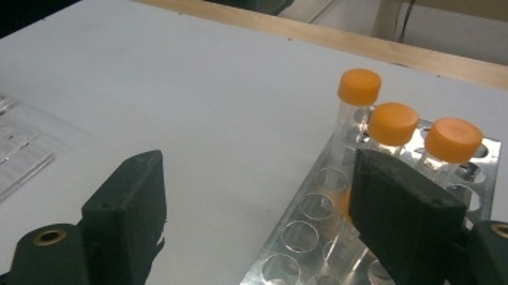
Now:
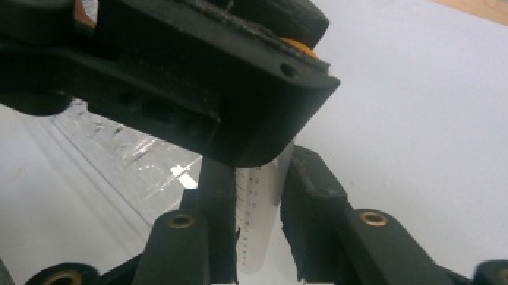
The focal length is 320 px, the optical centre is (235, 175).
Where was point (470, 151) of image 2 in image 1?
[229, 117]
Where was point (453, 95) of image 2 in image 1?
[225, 83]
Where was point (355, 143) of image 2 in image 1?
[148, 128]
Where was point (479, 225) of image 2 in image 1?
[224, 161]
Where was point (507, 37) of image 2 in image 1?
[270, 40]
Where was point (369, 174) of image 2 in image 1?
[155, 145]
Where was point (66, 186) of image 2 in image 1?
out of view
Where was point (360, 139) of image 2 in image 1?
[153, 124]
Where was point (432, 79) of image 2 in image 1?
[213, 75]
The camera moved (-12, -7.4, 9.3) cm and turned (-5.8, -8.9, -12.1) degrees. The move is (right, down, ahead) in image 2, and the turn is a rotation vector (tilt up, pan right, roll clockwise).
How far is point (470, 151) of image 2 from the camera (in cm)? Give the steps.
Match in image 1: (229, 117)
Lens distortion: small
Corrected for the turn = (229, 117) rotated by (5.8, 8.9, 12.1) degrees = (295, 87)
Disparity in x = 295 − 470 = -175 px
Pixels from centre = 295 − 235 = 60 px
Depth = (focal length × move right − pixels from centre × move ahead) ÷ disparity = (320 × (-12) − 60 × 9.3) ÷ (-175) = (-3840 − 558) ÷ (-175) = -4398 ÷ (-175) = 25.1 cm
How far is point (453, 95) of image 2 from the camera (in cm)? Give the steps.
Match in image 1: (225, 83)
Lens distortion: small
Corrected for the turn = (225, 83) rotated by (5.8, 8.9, 12.1) degrees = (299, 51)
Disparity in x = 299 − 453 = -154 px
Pixels from centre = 299 − 235 = 64 px
Depth = (focal length × move right − pixels from centre × move ahead) ÷ disparity = (320 × (-12) − 64 × 9.3) ÷ (-154) = (-3840 − 595.2) ÷ (-154) = -4435.2 ÷ (-154) = 28.8 cm
